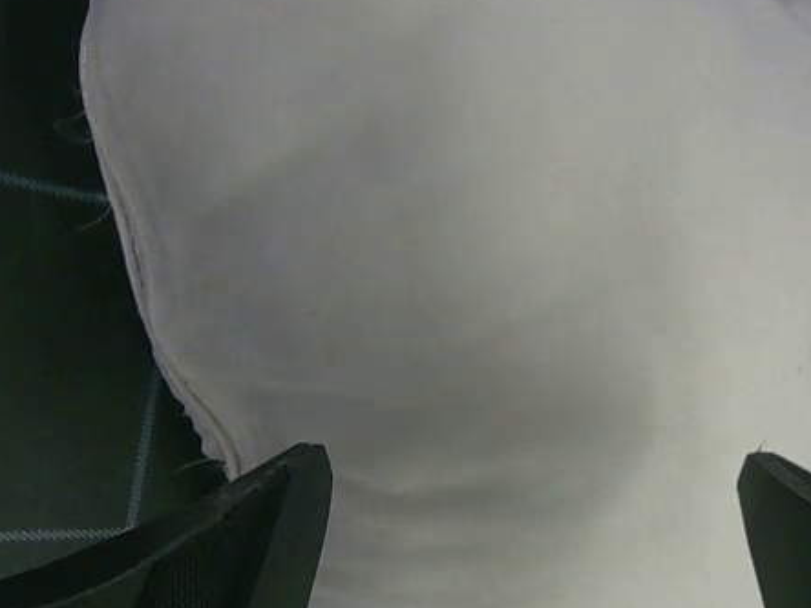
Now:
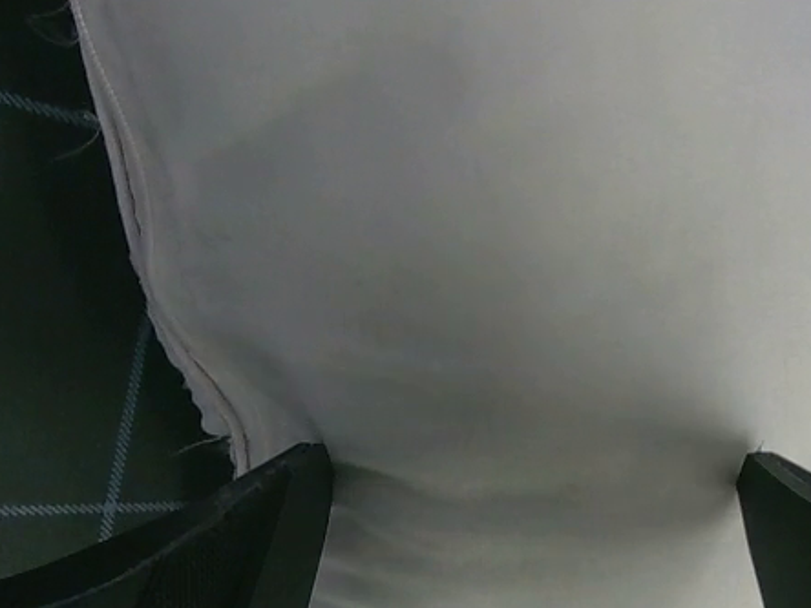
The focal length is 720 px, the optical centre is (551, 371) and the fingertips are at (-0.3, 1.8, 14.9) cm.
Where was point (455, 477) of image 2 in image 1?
[402, 477]
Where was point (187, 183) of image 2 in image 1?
[177, 245]
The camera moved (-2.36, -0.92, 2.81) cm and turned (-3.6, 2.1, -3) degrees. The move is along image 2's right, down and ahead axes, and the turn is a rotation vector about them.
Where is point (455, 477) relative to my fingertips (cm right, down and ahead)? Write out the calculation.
Same point in image 1: (402, 477)
Lens distortion: small
With the camera's turn undone = (402, 477) rotated by (3.6, -2.1, 3) degrees = (371, 423)
Shift in x = 371 − 455 = -84 px
Pixels from centre = 371 − 551 = -180 px
Depth = (focal length × move right − pixels from centre × move ahead) / shift = (720 × (-2.36) − (-180) × 2.81) / (-84) = (-1699.2 − (-505.8)) / (-84) = -1193.4 / (-84) = 14.2 cm
Right of the camera = (x − centre x) × depth / focal length = (455 − 551) × 14.2 / 720 = -1.9 cm
Down from the camera = (y − centre y) × depth / focal length = (477 − 371) × 14.2 / 720 = 2.1 cm
From the fingertips = (right, down, depth) − fingertips = (-1.9, 2.1, 14.2) − (-0.3, 1.8, 14.9) = (-1.6, 0.3, -0.7) cm
Between the fingers? yes
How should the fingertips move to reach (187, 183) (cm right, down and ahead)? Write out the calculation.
Same point in image 1: (177, 245)
Lens distortion: small
With the camera's turn undone = (177, 245) rotated by (3.6, -2.1, 3) degrees = (146, 174)
Shift in x = 146 − 187 = -41 px
Pixels from centre = 146 − 551 = -405 px
Depth = (focal length × move right − pixels from centre × move ahead) / shift = (720 × (-2.36) − (-405) × 2.81) / (-41) = (-1699.2 − (-1138.05)) / (-41) = -561.15 / (-41) = 13.7 cm
Right of the camera = (x − centre x) × depth / focal length = (187 − 551) × 13.7 / 720 = -6.9 cm
Down from the camera = (y − centre y) × depth / focal length = (183 − 371) × 13.7 / 720 = -3.6 cm
From the fingertips = (right, down, depth) − fingertips = (-6.9, -3.6, 13.7) − (-0.3, 1.8, 14.9) = (-6.6, -5.4, -1.2) cm
Between the fingers? no
